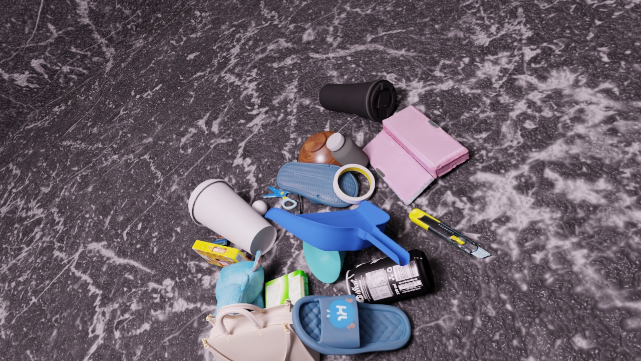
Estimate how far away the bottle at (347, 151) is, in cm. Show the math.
Edges: (333, 133), (366, 166)
Real span parallel to the image plane: about 11.2 cm
Span in the image = sqrt((366 - 333)^2 + (166 - 133)^2) = 47 px
Focal length: about 460 px
Distance = focal length * real span / span in the image = 460 * 11.2 / 47 = 109.6 cm
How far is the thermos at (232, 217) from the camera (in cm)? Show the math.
Edges: (197, 186), (266, 252)
Real span parallel to the image plane: about 23.5 cm
Span in the image = sqrt((266 - 197)^2 + (252 - 186)^2) = 95 px
Distance = focal length * real span / span in the image = 460 * 23.5 / 95 = 113.8 cm
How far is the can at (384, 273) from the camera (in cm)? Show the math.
Edges: (348, 291), (430, 268)
Real span parallel to the image plane: about 15.8 cm
Span in the image = sqrt((430 - 348)^2 + (291 - 268)^2) = 85 px
Distance = focal length * real span / span in the image = 460 * 15.8 / 85 = 85.5 cm
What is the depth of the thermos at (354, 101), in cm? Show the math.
Edges: (318, 100), (397, 100)
Real span parallel to the image plane: about 20.6 cm
Span in the image = 397 - 318 = 79 px
Distance = focal length * real span / span in the image = 460 * 20.6 / 79 = 119.9 cm
